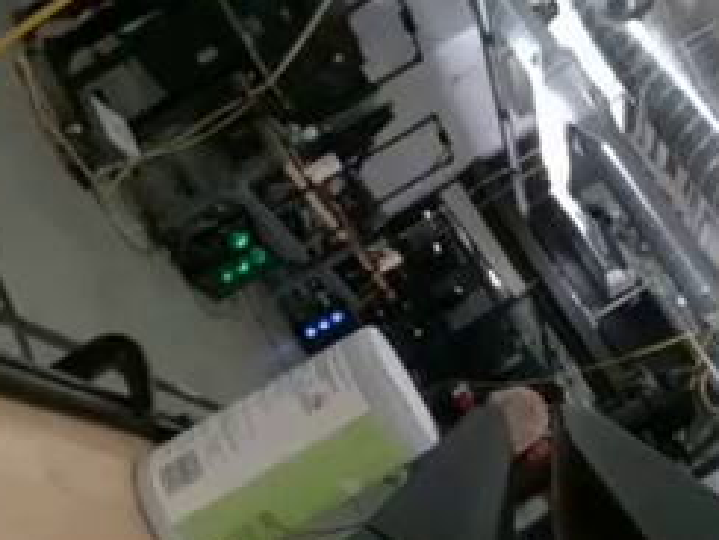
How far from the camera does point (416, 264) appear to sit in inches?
197.75

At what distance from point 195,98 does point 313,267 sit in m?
1.02

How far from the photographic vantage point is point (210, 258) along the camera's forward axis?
16.031ft

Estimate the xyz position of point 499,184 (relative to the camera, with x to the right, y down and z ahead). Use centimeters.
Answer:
(77.1, -46.4, 515.7)

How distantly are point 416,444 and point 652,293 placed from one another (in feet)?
15.27

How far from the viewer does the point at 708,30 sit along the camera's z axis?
4.35 m

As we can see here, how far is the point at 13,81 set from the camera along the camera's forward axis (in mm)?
4356

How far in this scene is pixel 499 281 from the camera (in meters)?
5.07

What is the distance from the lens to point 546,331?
5.09 meters

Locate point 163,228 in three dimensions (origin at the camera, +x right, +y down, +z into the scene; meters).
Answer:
(-0.970, -0.206, 4.883)

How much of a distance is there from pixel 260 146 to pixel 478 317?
144.0 cm

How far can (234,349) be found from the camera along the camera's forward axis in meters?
5.15

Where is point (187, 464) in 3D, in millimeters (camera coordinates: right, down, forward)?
(-127, 145, 725)

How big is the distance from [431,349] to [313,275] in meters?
0.73

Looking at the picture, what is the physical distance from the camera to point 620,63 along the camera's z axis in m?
4.79

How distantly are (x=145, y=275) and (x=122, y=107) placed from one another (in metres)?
0.91

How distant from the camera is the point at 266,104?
4.71 metres
